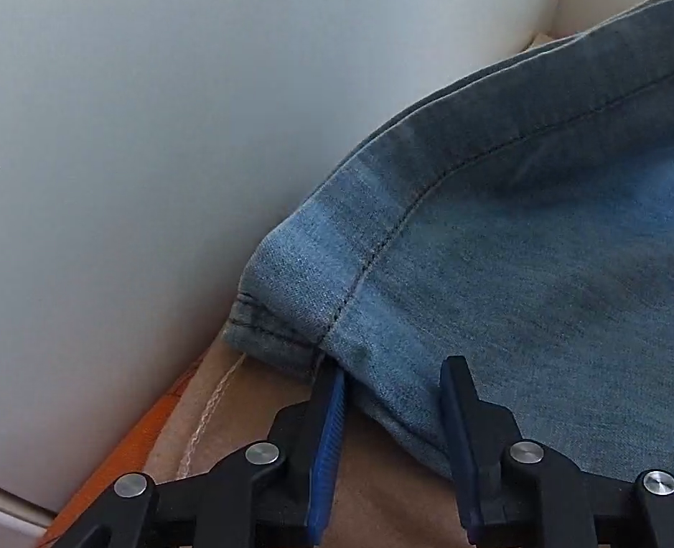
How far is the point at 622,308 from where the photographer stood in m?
0.141

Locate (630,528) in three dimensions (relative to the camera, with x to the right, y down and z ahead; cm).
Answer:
(4.9, 4.6, 5.5)

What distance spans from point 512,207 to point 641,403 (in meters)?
0.091

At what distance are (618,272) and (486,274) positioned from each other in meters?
0.056

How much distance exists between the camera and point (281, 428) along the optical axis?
0.092m

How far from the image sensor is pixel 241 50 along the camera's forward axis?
109 millimetres

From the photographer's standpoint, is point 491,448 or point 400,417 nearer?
point 491,448

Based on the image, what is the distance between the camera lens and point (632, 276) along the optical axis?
0.479 ft

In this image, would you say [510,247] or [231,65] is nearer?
[231,65]

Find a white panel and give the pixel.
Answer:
(152, 30)

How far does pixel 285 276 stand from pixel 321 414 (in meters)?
0.048

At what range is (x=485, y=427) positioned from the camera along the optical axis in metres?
0.084

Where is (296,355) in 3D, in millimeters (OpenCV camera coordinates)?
(-13, 26, 137)

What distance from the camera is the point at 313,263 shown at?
13.5 centimetres

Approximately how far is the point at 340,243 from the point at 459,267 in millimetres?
45

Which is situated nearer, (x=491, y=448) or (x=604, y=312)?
(x=491, y=448)

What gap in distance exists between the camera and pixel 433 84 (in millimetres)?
223

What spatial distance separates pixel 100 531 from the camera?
0.189ft
